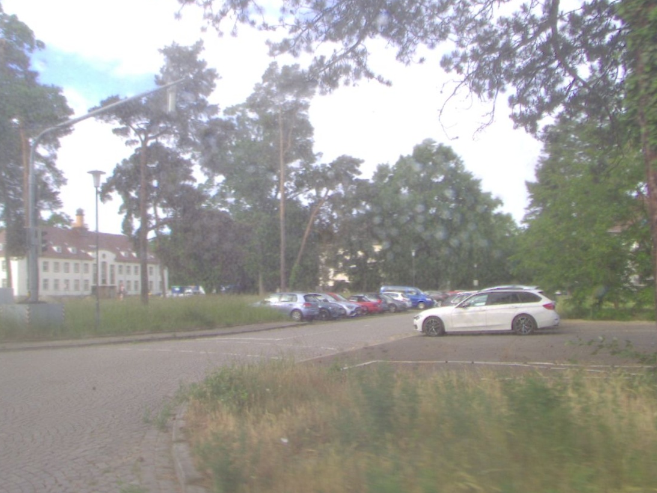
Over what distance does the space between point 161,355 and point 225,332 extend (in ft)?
27.1

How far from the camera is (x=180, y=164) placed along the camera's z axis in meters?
34.8

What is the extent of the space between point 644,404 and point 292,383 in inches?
146

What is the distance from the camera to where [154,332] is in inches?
808

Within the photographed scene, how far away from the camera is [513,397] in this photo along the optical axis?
6.72 meters

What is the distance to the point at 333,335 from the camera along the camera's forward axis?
802 inches

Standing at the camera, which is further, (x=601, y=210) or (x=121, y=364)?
(x=601, y=210)

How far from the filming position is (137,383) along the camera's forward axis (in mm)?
9403

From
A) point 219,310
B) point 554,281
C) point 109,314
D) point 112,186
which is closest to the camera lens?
point 109,314

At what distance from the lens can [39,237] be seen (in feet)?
61.9

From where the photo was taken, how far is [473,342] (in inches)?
656

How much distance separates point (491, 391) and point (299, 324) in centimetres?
2063

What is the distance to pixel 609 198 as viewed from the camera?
26.3 metres

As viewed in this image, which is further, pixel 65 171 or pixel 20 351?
pixel 65 171

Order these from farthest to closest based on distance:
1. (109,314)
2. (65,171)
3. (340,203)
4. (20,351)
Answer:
(340,203), (65,171), (109,314), (20,351)

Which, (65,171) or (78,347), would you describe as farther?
(65,171)

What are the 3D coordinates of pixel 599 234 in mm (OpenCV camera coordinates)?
(10570, -385, 24303)

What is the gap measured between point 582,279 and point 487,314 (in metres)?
11.3

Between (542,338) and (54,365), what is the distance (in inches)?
528

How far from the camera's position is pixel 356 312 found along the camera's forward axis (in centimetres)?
3471

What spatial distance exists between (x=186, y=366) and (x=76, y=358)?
127 inches

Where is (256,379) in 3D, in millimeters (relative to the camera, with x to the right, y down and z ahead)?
(-882, 1552, 7009)

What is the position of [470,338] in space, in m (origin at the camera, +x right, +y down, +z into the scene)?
(4.42, 2.78, 18.86)
